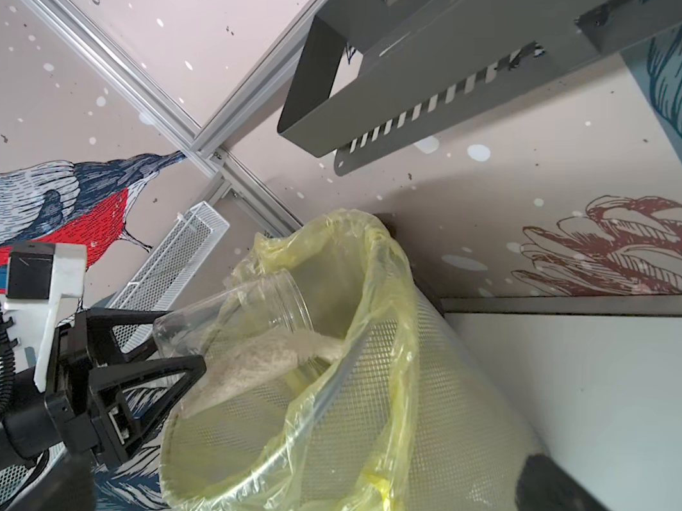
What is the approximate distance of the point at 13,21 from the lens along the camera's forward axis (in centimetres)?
57.6

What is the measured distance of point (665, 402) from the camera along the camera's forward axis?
407mm

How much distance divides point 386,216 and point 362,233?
284 mm

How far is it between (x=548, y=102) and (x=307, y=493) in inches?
14.05

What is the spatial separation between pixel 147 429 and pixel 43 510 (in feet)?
0.837

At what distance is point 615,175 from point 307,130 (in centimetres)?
30.1

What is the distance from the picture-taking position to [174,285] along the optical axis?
23.90 inches

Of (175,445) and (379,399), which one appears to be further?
(175,445)

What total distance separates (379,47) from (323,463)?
0.302m

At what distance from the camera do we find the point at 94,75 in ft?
2.086

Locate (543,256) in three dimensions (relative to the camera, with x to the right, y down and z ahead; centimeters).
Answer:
(24.0, -0.1, 54.4)

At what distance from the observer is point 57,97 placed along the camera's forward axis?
1.982 ft

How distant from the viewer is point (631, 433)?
41.0 cm

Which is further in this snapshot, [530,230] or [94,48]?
[94,48]

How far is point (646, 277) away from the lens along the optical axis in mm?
488

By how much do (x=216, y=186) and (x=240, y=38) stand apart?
263mm

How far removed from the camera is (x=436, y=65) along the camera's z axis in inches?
8.35

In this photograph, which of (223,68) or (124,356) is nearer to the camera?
(124,356)

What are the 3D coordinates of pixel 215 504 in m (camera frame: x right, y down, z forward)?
(-0.078, 0.141, 0.264)

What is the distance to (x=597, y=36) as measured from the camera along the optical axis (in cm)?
18.0

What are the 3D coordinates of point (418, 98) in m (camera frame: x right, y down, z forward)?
(0.041, -0.081, 0.237)

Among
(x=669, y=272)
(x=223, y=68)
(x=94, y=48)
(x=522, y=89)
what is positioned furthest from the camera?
(x=94, y=48)

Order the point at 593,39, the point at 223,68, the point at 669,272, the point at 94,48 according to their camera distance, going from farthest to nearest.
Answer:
the point at 94,48
the point at 223,68
the point at 669,272
the point at 593,39
